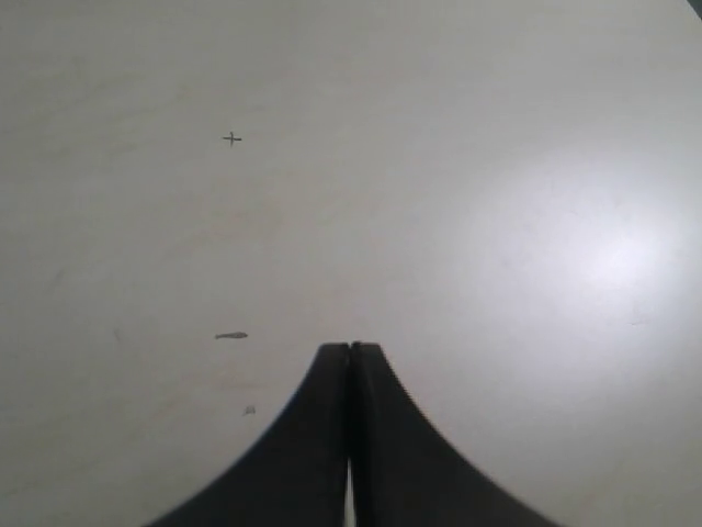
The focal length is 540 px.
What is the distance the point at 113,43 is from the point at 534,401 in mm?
290

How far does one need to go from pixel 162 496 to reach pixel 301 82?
9.00 inches

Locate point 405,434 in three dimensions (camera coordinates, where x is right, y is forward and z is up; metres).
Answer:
(0.008, 0.080, -0.029)

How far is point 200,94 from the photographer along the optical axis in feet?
0.94

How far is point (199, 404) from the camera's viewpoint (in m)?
0.22

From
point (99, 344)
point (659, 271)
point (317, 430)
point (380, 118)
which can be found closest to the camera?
point (317, 430)

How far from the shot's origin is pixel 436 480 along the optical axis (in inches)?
2.69

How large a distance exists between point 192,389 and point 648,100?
51.2cm

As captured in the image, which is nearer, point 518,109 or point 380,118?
point 380,118

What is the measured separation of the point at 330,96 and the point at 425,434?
0.908 feet

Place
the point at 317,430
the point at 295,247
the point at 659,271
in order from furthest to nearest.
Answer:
the point at 659,271 → the point at 295,247 → the point at 317,430

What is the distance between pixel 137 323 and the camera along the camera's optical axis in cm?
22.0

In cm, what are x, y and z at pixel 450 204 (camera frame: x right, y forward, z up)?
(6.3, 33.7, 2.1)

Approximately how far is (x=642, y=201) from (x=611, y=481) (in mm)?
238

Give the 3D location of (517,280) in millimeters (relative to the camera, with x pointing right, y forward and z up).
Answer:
(104, 334, -26)

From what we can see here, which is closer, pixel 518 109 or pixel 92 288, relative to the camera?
pixel 92 288

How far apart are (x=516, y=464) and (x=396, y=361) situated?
0.08 meters

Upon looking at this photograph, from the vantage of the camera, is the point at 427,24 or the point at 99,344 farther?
the point at 427,24

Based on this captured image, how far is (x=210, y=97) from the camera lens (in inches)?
11.33

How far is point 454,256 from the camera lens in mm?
319

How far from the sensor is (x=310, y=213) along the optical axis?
284mm

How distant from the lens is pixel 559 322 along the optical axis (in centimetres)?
33.5

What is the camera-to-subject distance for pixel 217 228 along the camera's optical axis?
255 mm
